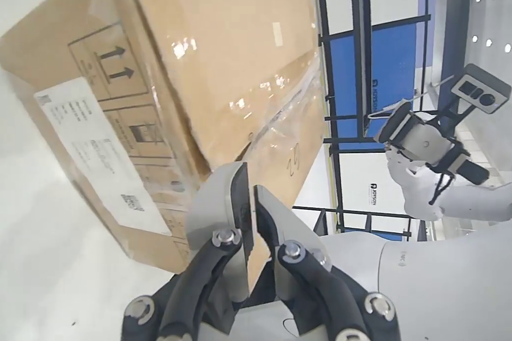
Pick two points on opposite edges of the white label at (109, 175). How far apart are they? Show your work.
Physical size: about 12.6 cm
Endpoints: (58, 85), (139, 228)
Size in the image = sqrt((139 - 58)^2 + (228 - 85)^2) = 164 px
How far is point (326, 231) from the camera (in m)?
1.891
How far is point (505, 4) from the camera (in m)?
3.339
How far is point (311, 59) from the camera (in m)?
0.323
